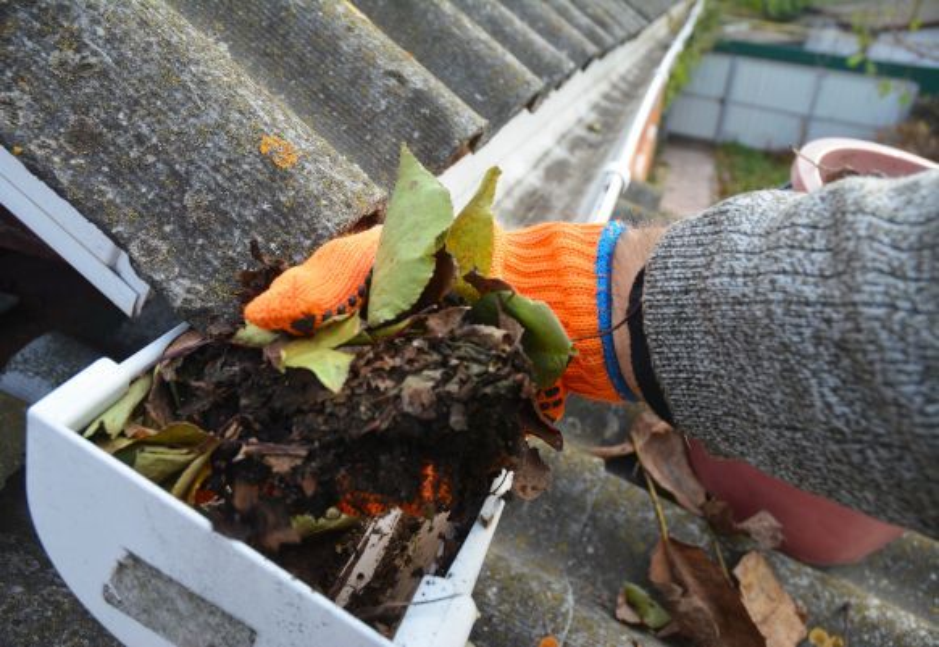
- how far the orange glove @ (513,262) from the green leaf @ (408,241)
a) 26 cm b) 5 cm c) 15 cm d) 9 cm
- d) 9 cm
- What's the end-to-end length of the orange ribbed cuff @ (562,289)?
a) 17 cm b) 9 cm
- b) 9 cm
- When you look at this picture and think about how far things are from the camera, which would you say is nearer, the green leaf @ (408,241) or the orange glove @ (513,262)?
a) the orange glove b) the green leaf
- b) the green leaf
